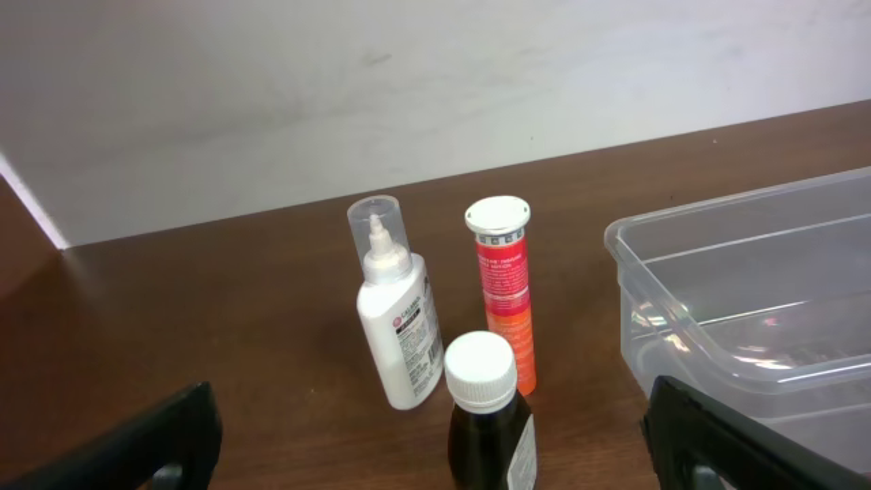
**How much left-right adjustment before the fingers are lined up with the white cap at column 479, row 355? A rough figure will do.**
right 2 cm

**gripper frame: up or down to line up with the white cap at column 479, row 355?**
down

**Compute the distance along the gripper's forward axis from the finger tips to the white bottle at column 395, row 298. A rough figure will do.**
14 cm

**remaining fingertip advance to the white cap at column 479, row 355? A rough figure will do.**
7 cm

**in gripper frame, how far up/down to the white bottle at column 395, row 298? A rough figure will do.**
down 7 cm

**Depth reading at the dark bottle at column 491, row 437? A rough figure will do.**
18 cm

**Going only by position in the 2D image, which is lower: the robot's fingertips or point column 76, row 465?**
point column 76, row 465

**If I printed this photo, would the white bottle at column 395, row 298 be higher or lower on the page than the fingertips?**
higher

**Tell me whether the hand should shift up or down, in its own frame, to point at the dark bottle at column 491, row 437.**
down

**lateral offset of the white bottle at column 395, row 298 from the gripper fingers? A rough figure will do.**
left 2 cm

